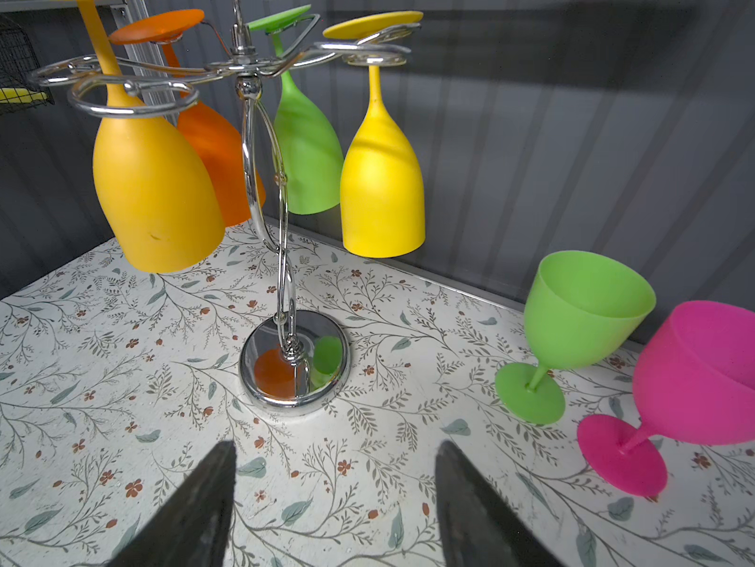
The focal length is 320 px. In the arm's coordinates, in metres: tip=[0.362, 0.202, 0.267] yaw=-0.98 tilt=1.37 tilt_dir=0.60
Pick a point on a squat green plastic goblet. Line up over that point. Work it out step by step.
Squat green plastic goblet: pixel (564, 337)
Where the gripper would land: below the picture
Offset right in the picture ≈ 0.197 m
Offset up in the picture ≈ 0.139 m
Picture right, in the arm's axes = (cos(yaw), sin(yaw)) = (cos(-0.98), sin(-0.98)) = (0.557, -0.830)
Picture up, in the arm's axes = (-sin(yaw), cos(yaw)) = (0.830, 0.557)
Move = offset right · picture right + offset up · picture up = 0.197 · (0.557, -0.830) + 0.139 · (0.830, 0.557) = (0.225, -0.086) m
Target = tip + move = (0.362, 0.202) + (0.225, -0.086) = (0.587, 0.116) m
Length of the move = √(0.225² + (-0.086)²) = 0.241 m
Lined up already (within 0.02 m)? 0.241 ≥ 0.02, so no
